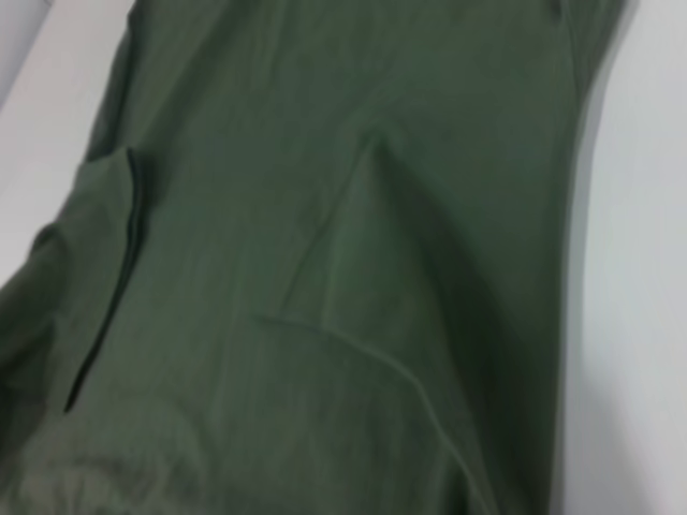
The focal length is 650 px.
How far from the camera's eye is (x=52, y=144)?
670 mm

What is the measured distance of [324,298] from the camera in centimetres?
31.9

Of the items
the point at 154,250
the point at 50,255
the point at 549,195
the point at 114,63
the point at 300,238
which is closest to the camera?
the point at 549,195

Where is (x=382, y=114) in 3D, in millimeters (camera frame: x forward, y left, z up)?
(340, -17, 76)

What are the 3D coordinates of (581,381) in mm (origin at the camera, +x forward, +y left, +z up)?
(250, -89, -46)

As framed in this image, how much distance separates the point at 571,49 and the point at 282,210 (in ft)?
0.55

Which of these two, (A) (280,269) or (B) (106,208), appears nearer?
(A) (280,269)

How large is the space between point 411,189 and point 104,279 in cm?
25.8

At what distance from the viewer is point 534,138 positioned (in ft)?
0.89

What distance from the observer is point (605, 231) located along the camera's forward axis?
256 mm

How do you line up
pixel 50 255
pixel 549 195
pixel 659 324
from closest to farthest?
pixel 659 324 → pixel 549 195 → pixel 50 255

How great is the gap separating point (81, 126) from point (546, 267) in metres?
0.52

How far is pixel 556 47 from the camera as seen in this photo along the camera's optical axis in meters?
0.28

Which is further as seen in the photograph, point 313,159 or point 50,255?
point 50,255

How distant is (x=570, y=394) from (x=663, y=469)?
0.04 m

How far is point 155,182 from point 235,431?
0.22 meters

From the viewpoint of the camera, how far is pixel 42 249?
50.2 cm

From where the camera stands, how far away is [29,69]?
0.86 m

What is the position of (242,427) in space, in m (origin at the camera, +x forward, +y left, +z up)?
(0.326, 0.054, -0.084)

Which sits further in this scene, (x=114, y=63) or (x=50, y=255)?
(x=114, y=63)

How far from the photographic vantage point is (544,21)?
293 millimetres

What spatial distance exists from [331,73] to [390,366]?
0.19 meters

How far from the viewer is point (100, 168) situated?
0.49 m
